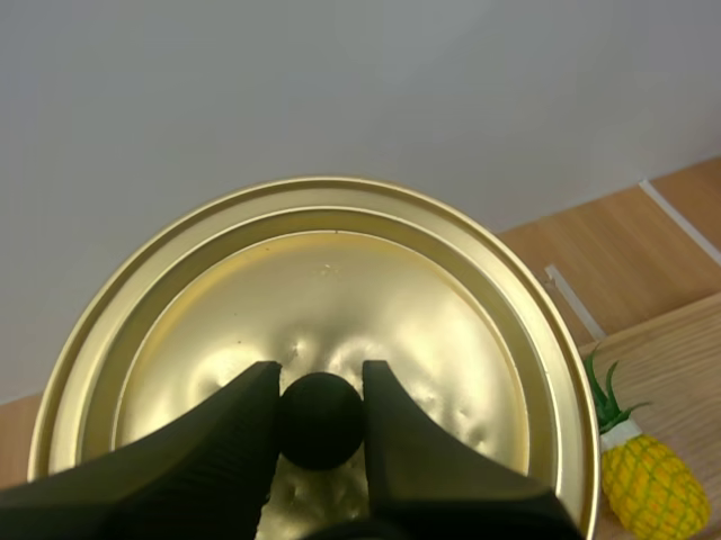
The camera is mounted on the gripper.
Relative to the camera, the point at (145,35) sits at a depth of 0.203m.
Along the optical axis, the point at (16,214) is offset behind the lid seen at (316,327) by 0.112m.
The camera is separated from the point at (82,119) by 0.224m.
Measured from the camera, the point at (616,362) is 0.388m away.
